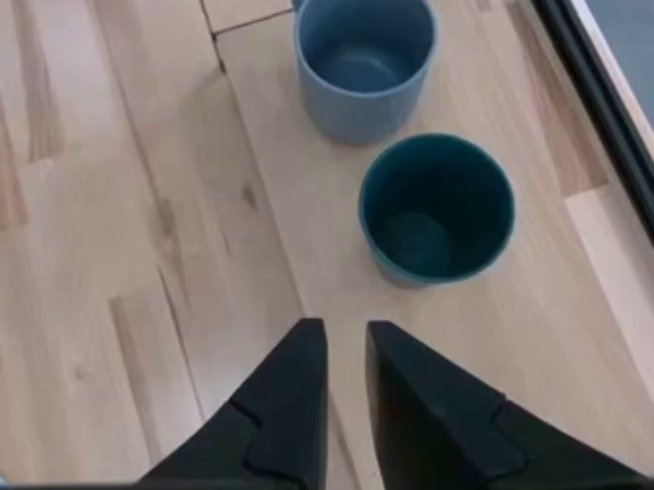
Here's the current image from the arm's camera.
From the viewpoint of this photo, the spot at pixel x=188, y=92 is 20.5in away.
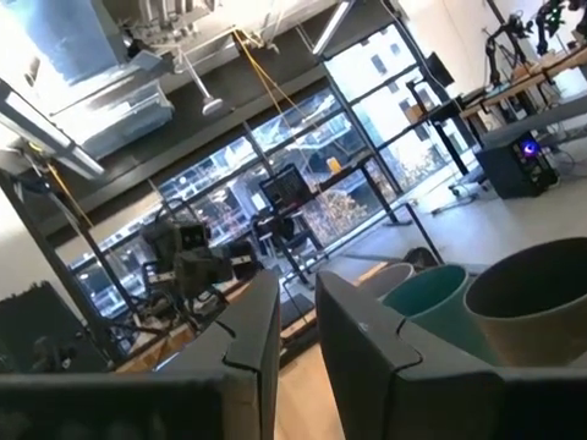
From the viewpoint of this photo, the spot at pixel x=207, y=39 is 151.1in away.
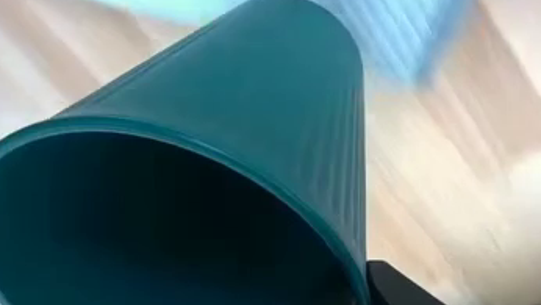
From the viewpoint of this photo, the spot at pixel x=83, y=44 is 11.1in away.
